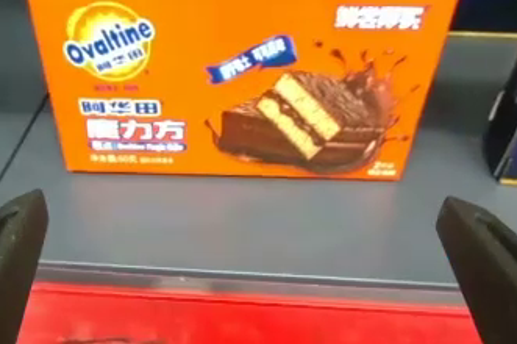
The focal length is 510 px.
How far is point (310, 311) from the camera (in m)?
0.213
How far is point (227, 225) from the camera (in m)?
0.241
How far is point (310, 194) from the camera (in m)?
0.256
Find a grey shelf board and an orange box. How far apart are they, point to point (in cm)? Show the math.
Grey shelf board: pixel (263, 227), depth ≈ 24.0 cm
Orange box: pixel (241, 58), depth ≈ 22.1 cm
Difference in the image plane ≈ 7.4 cm
Depth difference = 24.0 − 22.1 = 1.9 cm
Distance = √(difference in the image plane² + depth difference²) = √(7.4² + 1.9²) = 7.6 cm
